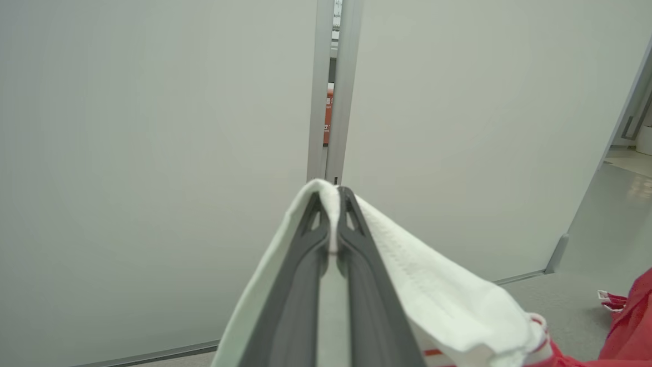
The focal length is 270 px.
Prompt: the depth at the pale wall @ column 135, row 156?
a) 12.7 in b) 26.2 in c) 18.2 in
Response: c

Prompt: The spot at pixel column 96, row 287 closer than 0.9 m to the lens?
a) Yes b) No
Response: a

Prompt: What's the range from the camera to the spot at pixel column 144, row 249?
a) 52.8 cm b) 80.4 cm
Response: a

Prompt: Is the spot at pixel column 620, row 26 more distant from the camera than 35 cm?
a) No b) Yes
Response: b

